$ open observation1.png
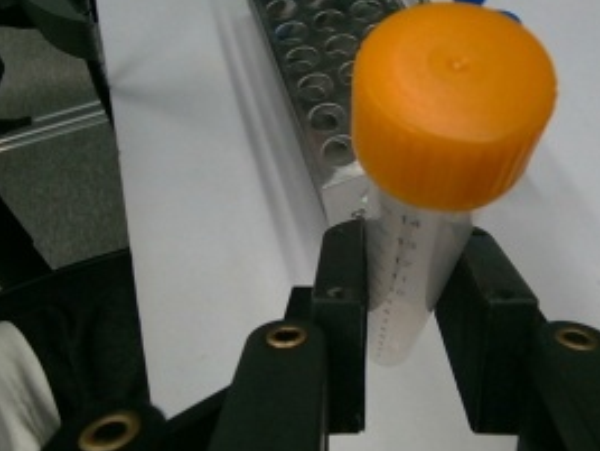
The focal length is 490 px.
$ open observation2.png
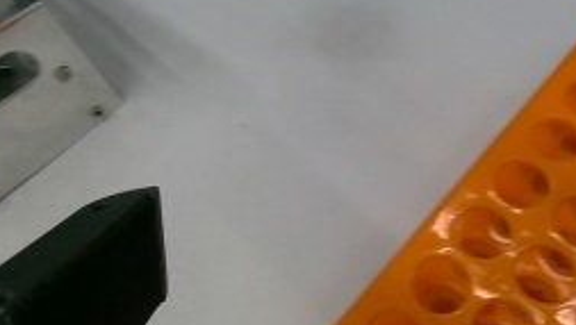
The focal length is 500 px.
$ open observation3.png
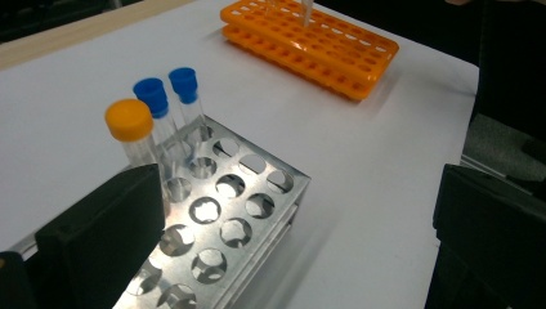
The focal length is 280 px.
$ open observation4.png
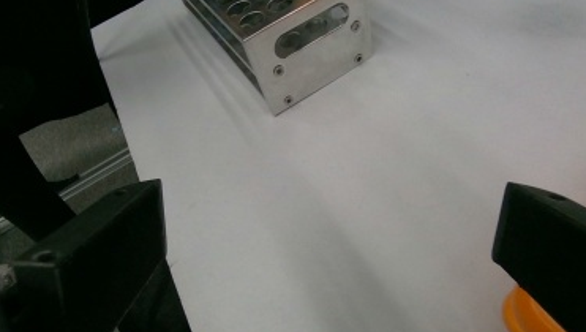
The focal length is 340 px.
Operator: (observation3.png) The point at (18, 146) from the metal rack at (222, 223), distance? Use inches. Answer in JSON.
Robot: {"result_in": 9.5}
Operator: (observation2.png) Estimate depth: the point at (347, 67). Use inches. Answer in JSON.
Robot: {"result_in": 10.6}
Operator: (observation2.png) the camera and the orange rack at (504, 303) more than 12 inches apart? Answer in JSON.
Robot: {"result": false}
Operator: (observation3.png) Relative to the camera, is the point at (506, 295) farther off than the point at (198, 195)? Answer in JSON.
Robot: {"result": false}
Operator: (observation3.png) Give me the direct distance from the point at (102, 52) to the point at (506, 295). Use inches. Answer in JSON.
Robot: {"result_in": 18.0}
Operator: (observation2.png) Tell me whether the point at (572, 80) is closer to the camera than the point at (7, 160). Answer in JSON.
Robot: {"result": true}
